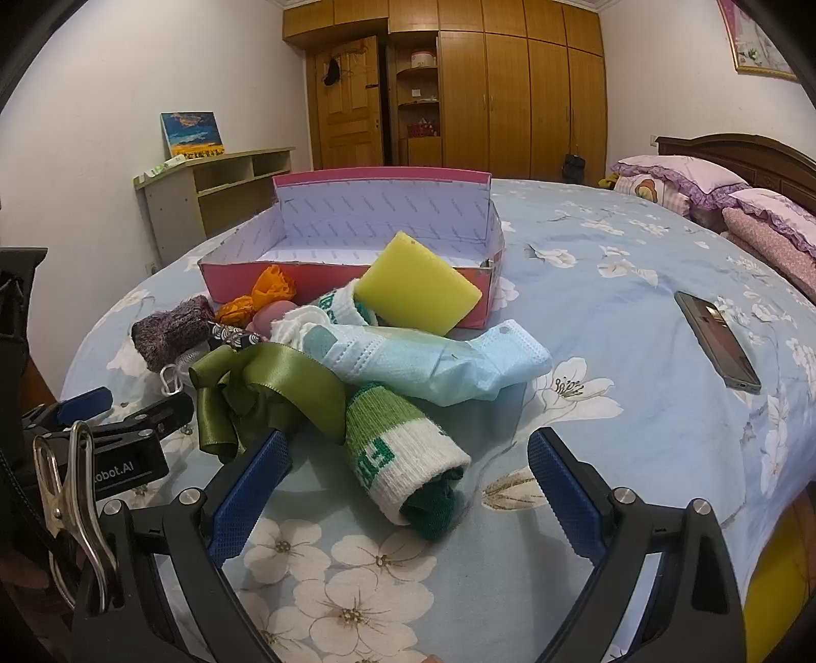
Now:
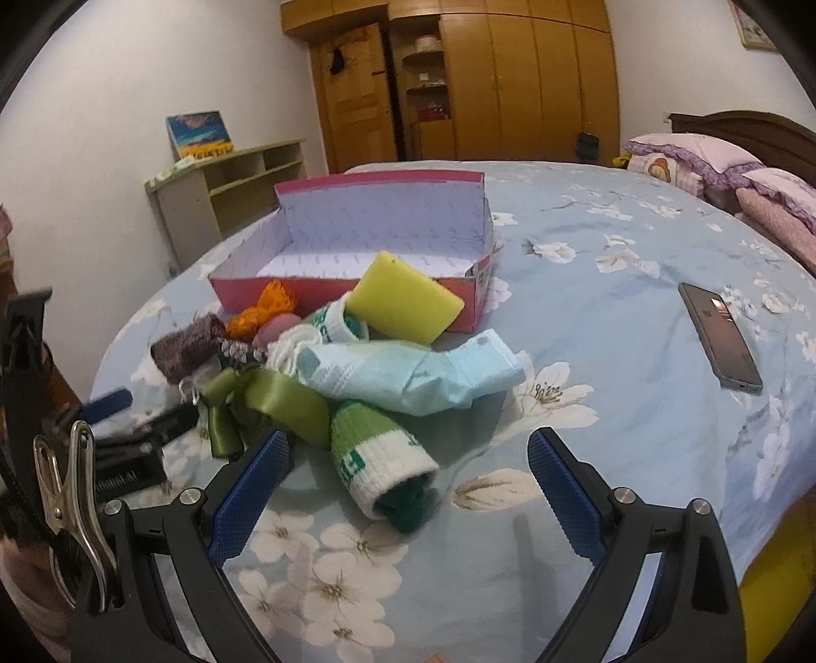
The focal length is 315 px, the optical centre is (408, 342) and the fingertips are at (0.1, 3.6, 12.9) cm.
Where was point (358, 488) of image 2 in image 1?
[386, 485]
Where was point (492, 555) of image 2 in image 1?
[532, 558]
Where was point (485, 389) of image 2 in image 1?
[513, 378]
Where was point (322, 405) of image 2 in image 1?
[338, 388]
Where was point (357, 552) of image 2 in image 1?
[376, 568]
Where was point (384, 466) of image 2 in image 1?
[418, 457]
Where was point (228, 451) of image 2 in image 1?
[219, 441]
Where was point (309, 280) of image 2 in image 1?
[312, 265]
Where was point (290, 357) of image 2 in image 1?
[296, 338]
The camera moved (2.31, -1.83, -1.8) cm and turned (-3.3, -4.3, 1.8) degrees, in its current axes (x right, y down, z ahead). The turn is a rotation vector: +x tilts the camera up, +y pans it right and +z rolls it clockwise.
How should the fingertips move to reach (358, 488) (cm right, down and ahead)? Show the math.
Same point in image 1: (386, 485)
Lens distortion: small
Corrected for the turn = (386, 485) rotated by (3.3, 4.3, -1.8) degrees = (414, 464)
Shift in x = 414 - 358 = 56 px
Pixels from centre = 414 - 408 = 6 px
Depth = (focal length * move right - pixels from centre * move ahead) / shift = (315 * 2.31 - 6 * (-1.8)) / 56 = (727.65 - (-10.8)) / 56 = 738.45 / 56 = 13.2 cm
Right of the camera ~ -2.3 cm
Down from the camera ~ 6.7 cm
Offset = (right, down, depth) - fingertips = (-2.3, 6.7, 13.2) - (0.1, 3.6, 12.9) = (-2.4, 3.1, 0.3) cm
If I closed now, would that point be between the fingertips? no
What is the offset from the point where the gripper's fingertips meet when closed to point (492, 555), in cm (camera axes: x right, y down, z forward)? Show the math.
Same point in image 1: (532, 558)
Lens distortion: too large to triangulate
Depth by eye ~ 11.5 cm
Right of the camera ~ 3.8 cm
Down from the camera ~ 9.7 cm
Offset = (right, down, depth) - fingertips = (3.8, 9.7, 11.5) - (0.1, 3.6, 12.9) = (3.7, 6.1, -1.4) cm
If I closed now, would that point be between the fingertips? no
